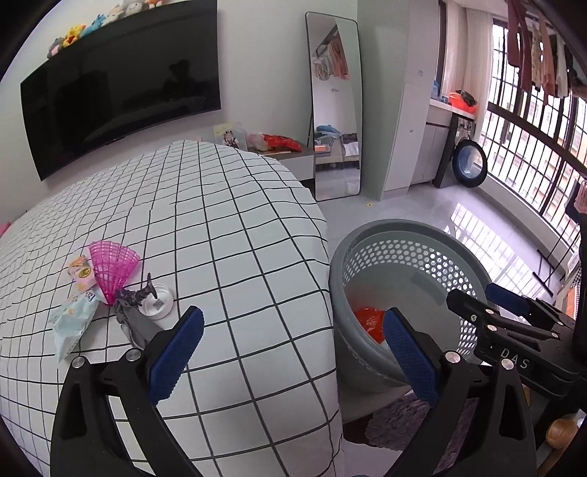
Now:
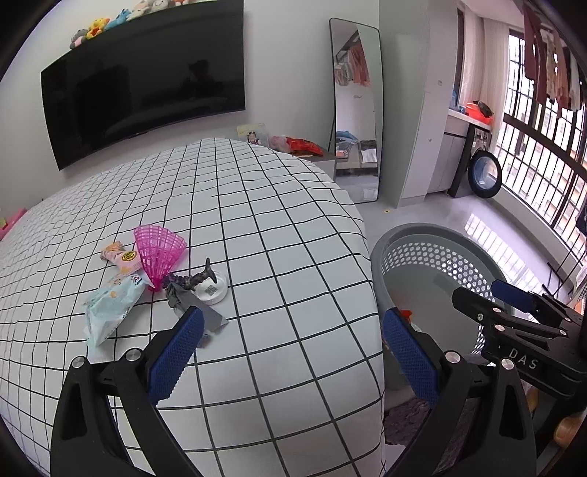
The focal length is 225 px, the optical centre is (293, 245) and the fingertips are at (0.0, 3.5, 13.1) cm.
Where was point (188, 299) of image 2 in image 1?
[134, 315]
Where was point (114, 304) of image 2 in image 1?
[72, 320]
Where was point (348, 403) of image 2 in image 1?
[292, 426]
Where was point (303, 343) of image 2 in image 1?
[243, 361]
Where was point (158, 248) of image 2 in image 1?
[110, 263]
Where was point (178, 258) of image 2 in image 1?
[131, 272]
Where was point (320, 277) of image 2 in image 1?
[266, 288]
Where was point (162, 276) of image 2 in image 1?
[115, 291]
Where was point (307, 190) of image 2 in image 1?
[264, 191]
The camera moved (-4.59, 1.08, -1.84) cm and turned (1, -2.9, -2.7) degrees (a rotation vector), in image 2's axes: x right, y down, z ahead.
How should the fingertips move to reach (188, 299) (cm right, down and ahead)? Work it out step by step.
Same point in image 1: (134, 315)
Lens distortion: too large to triangulate
Depth by eye: about 18.5 cm
Right of the camera: about -9.6 cm
Down from the camera: about 4.9 cm
From the fingertips = (right, down, depth) - fingertips = (-9.6, 4.9, 18.5) - (0.0, 3.5, 13.1) = (-9.6, 1.4, 5.4) cm
Would closing now pinch that exact spot? no
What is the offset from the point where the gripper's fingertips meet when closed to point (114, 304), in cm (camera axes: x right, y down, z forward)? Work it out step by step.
Same point in image 1: (72, 320)
Lens distortion: too large to triangulate
Depth by eye: about 16.0 cm
Right of the camera: about -17.3 cm
Down from the camera: about 5.6 cm
From the fingertips = (right, down, depth) - fingertips = (-17.3, 5.6, 16.0) - (0.0, 3.5, 13.1) = (-17.3, 2.1, 2.9) cm
Would closing now pinch that exact spot? no
